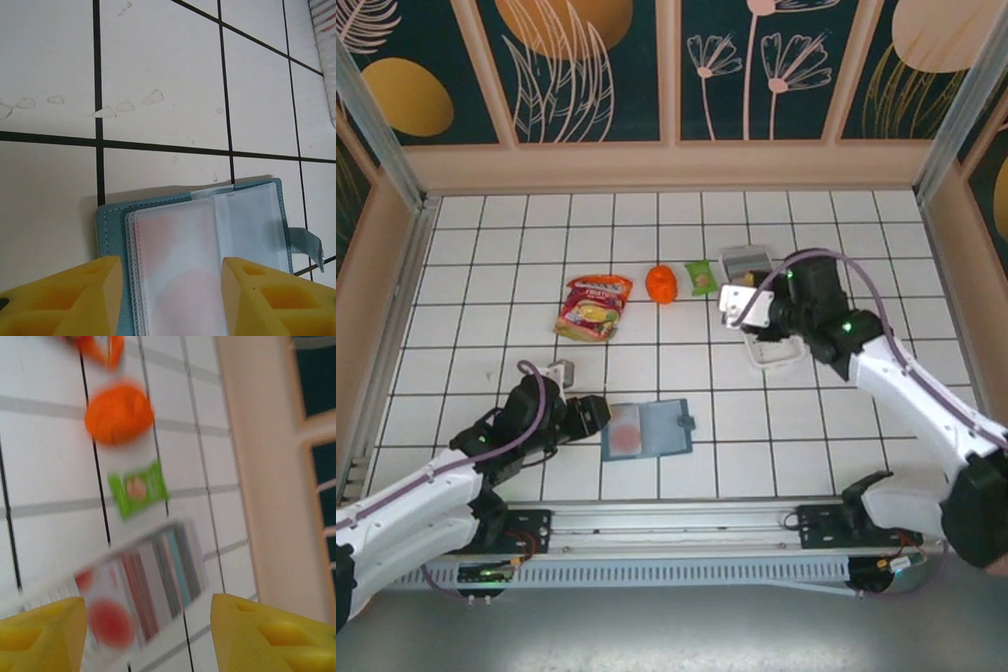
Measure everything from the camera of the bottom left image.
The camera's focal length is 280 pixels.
Specify the displacement of the fingertips to the orange ball at pixel (118, 413), resolved along the gripper's left-right, up-down and forward-back axes.
That's 2.5 centimetres to the left, 3.3 centimetres up and 21.8 centimetres forward.

Measured only along the gripper's pointing direction, how far away from the fingertips is the green packet at pixel (138, 488)?
Approx. 23.1 centimetres.

